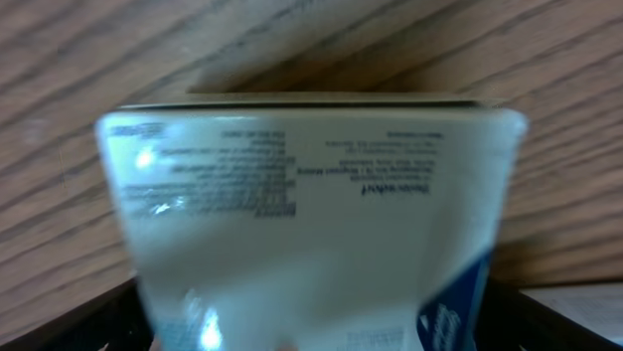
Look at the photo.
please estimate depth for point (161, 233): Approximately 65 millimeters.
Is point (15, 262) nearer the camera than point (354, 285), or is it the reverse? Point (354, 285).
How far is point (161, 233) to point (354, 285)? Approximately 42 millimeters.
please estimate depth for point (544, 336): Approximately 65 millimeters.
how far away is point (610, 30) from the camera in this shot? Approximately 92 millimeters.
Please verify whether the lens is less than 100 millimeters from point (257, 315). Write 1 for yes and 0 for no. 1
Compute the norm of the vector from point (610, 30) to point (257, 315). Approximately 123 millimeters.
